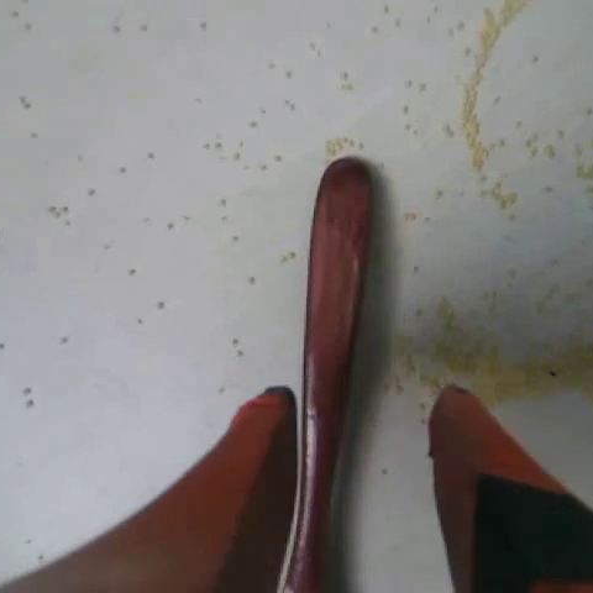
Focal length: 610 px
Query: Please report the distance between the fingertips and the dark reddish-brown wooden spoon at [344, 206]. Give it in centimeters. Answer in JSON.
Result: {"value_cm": 5.3}
